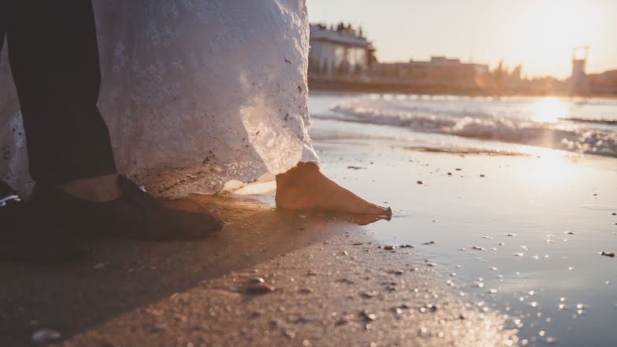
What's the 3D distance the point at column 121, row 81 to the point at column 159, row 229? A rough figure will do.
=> Roughly 0.3 m
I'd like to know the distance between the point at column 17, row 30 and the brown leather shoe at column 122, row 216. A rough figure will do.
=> Roughly 0.3 m
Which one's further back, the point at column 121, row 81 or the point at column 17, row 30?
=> The point at column 121, row 81
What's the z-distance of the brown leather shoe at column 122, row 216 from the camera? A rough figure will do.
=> Roughly 1.3 m
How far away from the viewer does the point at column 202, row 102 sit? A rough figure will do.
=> Roughly 1.4 m
